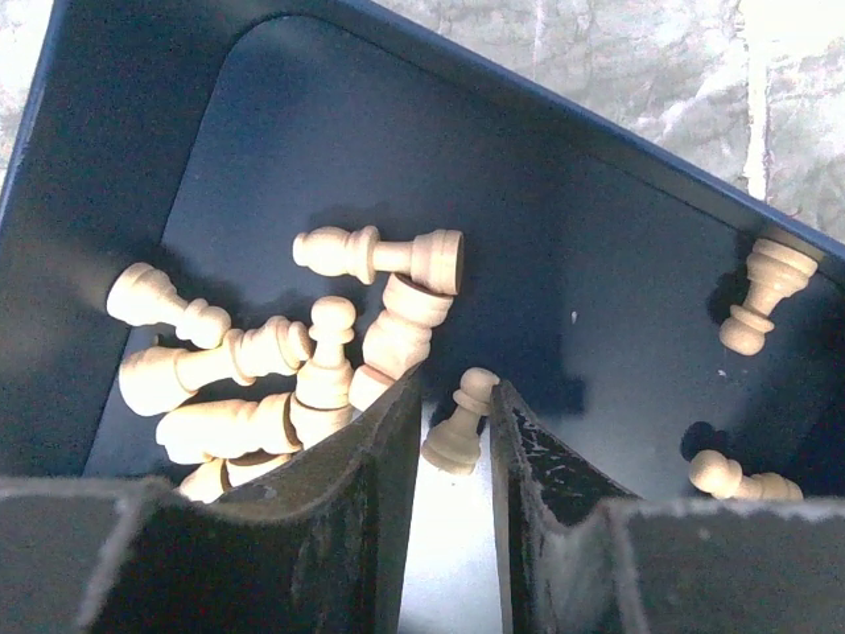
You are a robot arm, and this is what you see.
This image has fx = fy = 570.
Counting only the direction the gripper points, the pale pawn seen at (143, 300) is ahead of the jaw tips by 1.3 centimeters.
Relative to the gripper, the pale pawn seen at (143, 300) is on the left.
